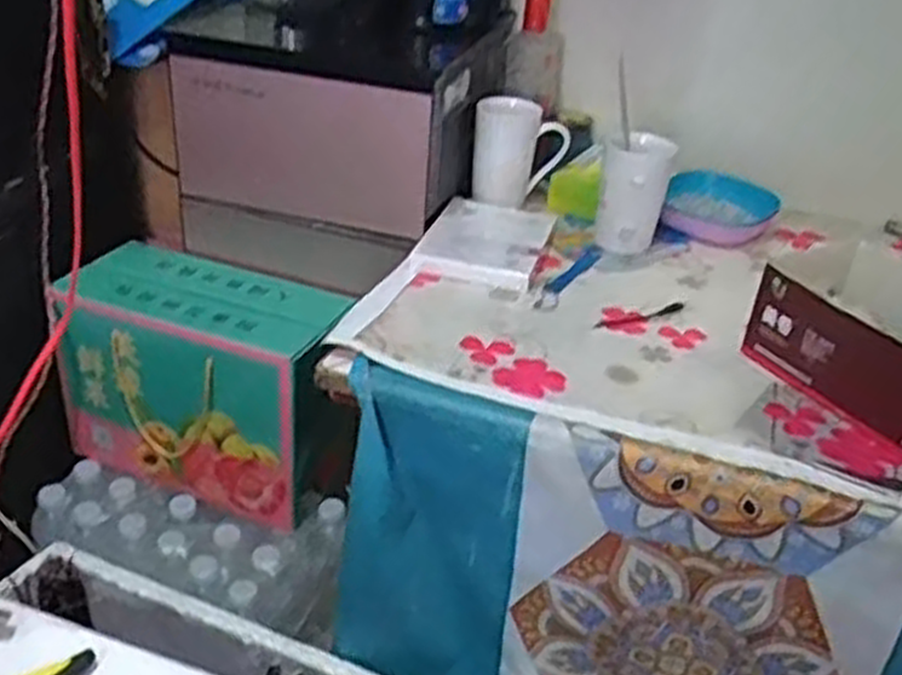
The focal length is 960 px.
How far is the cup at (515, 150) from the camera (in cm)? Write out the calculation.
Edge pixels: (519, 97), (519, 208)
Physical size ≈ 13.5 cm
Size in the image = 208 - 97 = 111 px
Distance from the camera = focal length × physical size / size in the image = 960 × 13.5 / 111 = 116.8 cm
